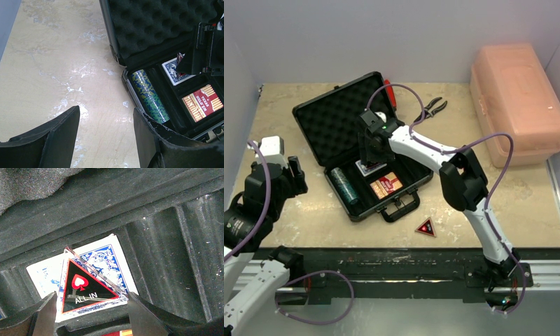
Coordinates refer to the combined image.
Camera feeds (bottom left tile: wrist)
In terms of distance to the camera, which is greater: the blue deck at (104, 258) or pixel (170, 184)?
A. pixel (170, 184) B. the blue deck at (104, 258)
B. the blue deck at (104, 258)
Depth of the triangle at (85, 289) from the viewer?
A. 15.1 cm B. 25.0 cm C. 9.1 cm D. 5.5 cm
A. 15.1 cm
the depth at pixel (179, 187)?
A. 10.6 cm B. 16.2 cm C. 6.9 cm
A. 10.6 cm
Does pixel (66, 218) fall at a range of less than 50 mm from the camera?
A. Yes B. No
B. No
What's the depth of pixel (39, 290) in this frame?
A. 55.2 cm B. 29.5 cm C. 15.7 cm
C. 15.7 cm
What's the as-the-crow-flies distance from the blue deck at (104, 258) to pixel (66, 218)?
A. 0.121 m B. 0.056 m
B. 0.056 m
